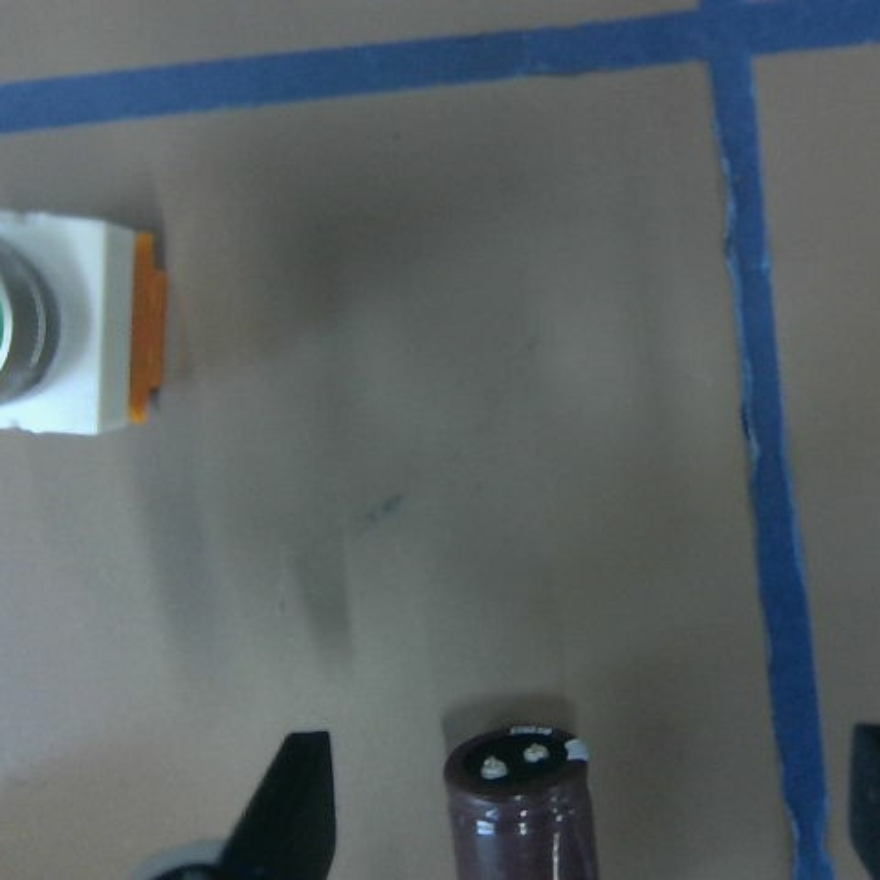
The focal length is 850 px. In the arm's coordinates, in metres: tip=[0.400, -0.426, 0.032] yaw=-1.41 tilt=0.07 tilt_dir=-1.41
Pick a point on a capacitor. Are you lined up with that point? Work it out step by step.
Capacitor: pixel (519, 798)
Spot straight below the gripper: (564, 683)
Offset right in the image ≈ -0.012 m
Offset up in the image ≈ -0.012 m
Image right, in the arm's axes = (cos(yaw), sin(yaw)) = (cos(-1.41), sin(-1.41)) = (0.160, -0.987)
Image up, in the arm's axes = (-sin(yaw), cos(yaw)) = (0.987, 0.160)
Move = offset right * image right + offset up * image up = -0.012 * (0.160, -0.987) + (-0.012) * (0.987, 0.160) = (-0.014, 0.010) m
New position = tip + move = (0.400, -0.426) + (-0.014, 0.010) = (0.386, -0.416) m
Length of the move = sqrt((-0.014)^2 + 0.010^2) = 0.017 m
Lined up (within 0.02 m)? 0.017 < 0.02, so yes
